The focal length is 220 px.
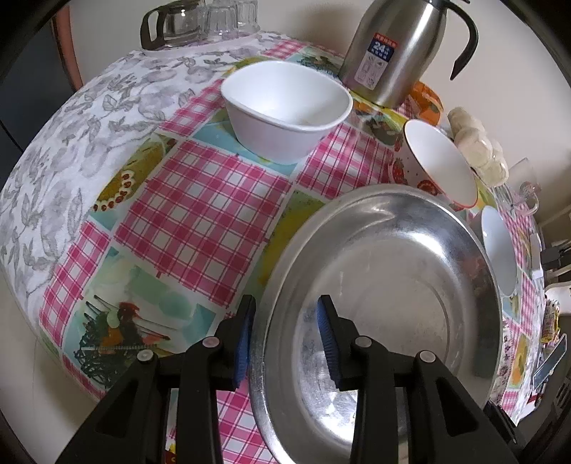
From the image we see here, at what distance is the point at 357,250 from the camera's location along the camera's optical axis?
15.1 centimetres

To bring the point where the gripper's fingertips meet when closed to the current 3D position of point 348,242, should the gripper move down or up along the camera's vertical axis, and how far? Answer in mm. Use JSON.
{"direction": "up", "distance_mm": 37}

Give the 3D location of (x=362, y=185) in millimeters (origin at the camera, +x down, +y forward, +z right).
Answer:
(-62, 211, 80)

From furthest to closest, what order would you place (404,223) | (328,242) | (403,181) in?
(403,181)
(404,223)
(328,242)

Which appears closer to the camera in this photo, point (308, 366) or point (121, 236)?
point (308, 366)

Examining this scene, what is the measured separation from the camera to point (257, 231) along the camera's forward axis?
0.574 feet

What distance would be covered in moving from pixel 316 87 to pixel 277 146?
9.0cm

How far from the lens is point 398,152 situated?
0.181 meters

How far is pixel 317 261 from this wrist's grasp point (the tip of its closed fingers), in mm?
32

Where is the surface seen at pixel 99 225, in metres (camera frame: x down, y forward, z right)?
(-0.019, 0.150, -0.172)

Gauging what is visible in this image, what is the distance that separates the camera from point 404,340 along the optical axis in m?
0.141

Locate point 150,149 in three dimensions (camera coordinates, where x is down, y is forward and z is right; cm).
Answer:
(-10.1, 18.2, -14.1)

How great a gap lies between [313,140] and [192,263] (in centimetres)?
13.5

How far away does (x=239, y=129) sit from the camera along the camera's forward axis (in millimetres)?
171

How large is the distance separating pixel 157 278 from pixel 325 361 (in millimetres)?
136

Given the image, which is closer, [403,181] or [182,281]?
[182,281]

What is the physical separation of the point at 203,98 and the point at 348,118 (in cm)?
18.8

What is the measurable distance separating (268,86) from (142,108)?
16.9 centimetres

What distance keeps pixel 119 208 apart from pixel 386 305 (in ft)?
0.791

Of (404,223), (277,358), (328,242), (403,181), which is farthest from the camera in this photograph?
(403,181)

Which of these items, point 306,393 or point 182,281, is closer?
point 306,393

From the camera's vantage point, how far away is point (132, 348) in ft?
0.408

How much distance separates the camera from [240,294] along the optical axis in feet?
0.517

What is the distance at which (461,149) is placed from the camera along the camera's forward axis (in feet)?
0.856

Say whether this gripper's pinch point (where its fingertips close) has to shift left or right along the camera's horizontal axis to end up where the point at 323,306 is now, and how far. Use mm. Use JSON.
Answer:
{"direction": "right", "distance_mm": 20}

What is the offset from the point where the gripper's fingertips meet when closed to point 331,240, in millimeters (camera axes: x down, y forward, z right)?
(-38, 5, 29)

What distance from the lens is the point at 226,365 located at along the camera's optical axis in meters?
0.068
